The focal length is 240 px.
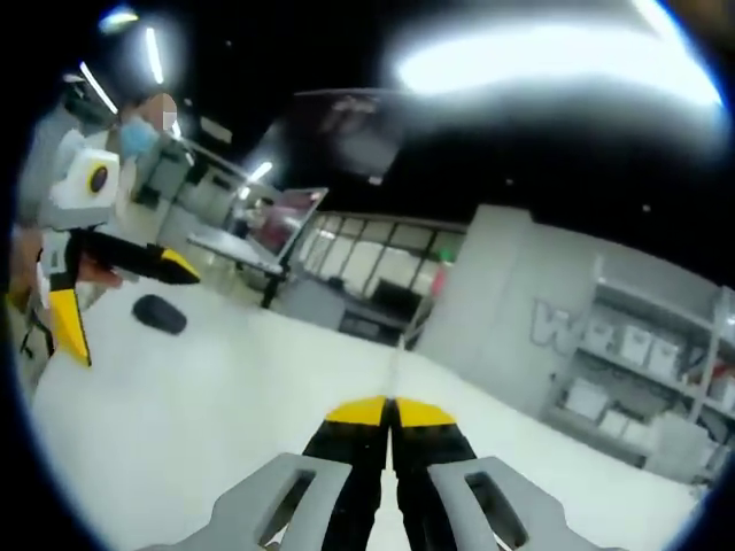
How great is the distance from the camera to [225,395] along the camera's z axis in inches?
8.80

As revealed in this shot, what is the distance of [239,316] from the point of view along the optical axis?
0.488 metres

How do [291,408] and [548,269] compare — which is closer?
[291,408]

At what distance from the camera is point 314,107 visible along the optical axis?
2.168 feet

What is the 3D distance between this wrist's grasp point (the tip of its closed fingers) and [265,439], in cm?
18.5

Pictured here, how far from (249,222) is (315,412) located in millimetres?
4935

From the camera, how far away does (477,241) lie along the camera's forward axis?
2.831 metres

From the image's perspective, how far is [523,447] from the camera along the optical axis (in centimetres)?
43.6

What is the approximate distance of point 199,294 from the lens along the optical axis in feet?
1.476

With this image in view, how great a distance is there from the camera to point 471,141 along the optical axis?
2106 millimetres

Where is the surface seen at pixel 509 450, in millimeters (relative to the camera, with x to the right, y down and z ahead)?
(277, 364, 396)

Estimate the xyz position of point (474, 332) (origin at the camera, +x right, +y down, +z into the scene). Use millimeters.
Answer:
(992, 504, 2503)

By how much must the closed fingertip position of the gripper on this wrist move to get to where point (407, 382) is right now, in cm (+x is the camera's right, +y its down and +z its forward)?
(5.4, 21.7, 52.0)

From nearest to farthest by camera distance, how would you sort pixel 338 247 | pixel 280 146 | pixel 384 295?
pixel 280 146 < pixel 384 295 < pixel 338 247

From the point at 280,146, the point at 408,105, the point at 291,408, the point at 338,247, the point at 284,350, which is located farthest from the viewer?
the point at 338,247

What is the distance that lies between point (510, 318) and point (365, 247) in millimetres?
3313

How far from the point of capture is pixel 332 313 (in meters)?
2.275

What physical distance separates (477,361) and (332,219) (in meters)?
4.874

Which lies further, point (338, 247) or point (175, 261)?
point (338, 247)

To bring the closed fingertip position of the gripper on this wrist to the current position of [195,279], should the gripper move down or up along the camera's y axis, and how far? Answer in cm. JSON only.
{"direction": "up", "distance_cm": 6.2}

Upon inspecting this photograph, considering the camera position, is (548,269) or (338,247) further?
(338,247)

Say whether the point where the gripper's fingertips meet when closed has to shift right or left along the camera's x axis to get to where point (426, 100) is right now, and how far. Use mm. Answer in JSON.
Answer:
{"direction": "right", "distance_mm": 110}

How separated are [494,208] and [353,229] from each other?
11.000 ft

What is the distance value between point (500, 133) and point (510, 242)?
1280 millimetres

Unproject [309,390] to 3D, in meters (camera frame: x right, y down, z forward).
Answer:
(-0.120, 0.169, 0.355)

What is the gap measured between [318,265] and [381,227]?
179.3cm

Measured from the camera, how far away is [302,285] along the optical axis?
2572 millimetres
